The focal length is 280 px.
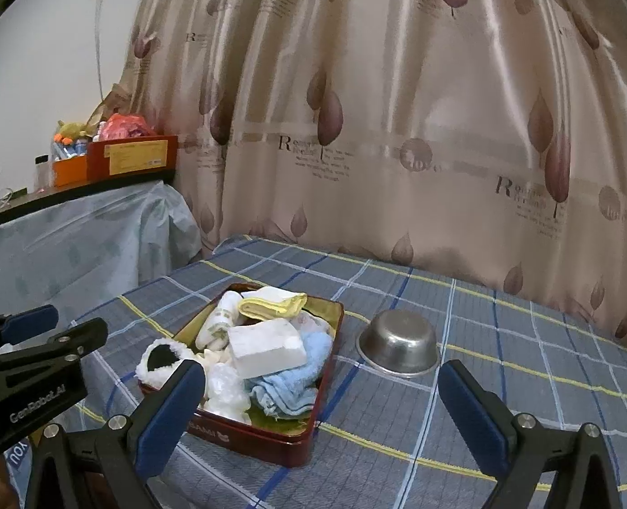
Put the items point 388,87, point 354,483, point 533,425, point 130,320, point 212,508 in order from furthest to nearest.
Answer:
point 388,87
point 130,320
point 354,483
point 212,508
point 533,425

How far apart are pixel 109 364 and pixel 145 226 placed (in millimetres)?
689

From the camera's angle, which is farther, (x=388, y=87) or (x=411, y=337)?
(x=388, y=87)

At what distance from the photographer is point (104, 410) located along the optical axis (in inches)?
8.65

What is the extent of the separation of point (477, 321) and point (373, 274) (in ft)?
0.817

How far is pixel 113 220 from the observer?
726 millimetres

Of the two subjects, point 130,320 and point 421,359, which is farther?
point 130,320

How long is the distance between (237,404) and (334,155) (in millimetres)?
559

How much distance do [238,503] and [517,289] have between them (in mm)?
666

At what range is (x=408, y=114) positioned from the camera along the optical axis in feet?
1.738

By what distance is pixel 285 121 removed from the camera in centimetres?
68.5

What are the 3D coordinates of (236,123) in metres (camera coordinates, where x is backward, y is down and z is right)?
(-0.647, -0.343, -0.199)

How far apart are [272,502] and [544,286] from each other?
2.201ft

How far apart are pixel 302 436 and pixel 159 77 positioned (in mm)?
1259

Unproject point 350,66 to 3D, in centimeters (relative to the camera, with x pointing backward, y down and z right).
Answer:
(-54.5, -44.7, 8.1)

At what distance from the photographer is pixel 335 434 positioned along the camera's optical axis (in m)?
0.230

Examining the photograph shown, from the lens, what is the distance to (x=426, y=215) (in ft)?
1.908

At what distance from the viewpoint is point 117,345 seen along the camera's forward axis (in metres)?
0.301

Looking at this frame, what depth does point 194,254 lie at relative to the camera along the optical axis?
993mm

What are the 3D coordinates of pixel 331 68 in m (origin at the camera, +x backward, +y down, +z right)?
(-0.567, -0.455, 0.039)

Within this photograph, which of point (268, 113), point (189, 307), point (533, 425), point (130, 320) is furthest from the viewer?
point (268, 113)

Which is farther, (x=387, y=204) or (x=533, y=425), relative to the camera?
(x=387, y=204)

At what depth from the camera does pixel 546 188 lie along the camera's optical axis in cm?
40.8
